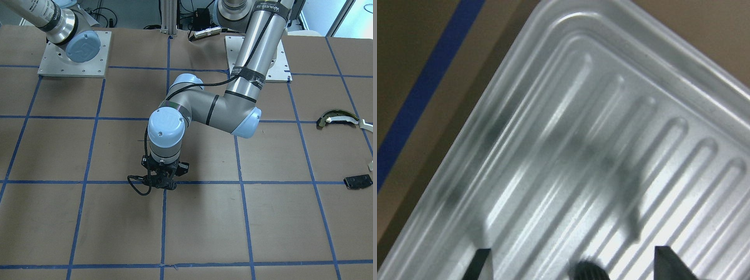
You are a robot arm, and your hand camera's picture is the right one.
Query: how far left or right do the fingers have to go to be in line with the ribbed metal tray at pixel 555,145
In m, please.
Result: Should be 0.009 m to the left.
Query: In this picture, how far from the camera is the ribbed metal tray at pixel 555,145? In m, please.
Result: About 0.148 m.
